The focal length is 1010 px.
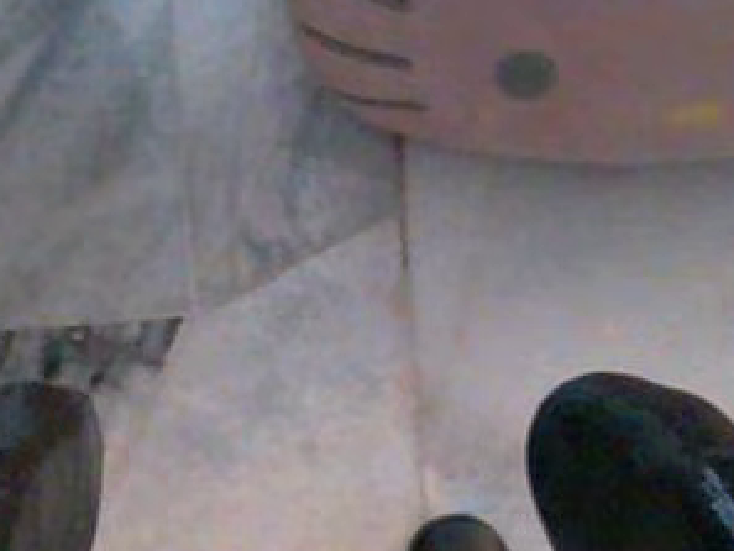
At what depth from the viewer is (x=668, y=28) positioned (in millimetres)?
504

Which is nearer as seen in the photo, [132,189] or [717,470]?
[717,470]

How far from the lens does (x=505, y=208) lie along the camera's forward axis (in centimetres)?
67.3

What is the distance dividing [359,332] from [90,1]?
0.298 m

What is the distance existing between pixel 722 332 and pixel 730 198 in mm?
86

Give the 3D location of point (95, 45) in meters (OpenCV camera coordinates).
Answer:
(-0.188, -0.159, 0.695)

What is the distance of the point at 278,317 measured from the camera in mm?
660

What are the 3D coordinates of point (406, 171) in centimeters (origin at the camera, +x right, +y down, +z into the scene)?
(2.4, -6.7, 67.7)

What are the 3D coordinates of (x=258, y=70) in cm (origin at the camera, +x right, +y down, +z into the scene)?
(-7.4, -13.8, 69.0)

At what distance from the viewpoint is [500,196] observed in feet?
2.213

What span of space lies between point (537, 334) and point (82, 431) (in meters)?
0.583

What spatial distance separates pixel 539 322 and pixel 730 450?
1.925ft

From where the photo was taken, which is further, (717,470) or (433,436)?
(433,436)

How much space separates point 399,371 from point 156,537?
0.623 feet

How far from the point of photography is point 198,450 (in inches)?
25.37

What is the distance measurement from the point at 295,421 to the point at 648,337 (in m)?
0.230

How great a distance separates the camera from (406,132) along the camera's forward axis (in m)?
0.641

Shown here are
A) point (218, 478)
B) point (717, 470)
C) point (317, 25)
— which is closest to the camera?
point (717, 470)

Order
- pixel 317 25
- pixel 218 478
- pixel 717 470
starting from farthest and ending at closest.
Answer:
1. pixel 218 478
2. pixel 317 25
3. pixel 717 470

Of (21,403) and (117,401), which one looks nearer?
(21,403)

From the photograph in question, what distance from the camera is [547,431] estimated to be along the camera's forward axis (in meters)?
0.105

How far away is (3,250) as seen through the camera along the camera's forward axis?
0.670 metres

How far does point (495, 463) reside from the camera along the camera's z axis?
0.645 metres
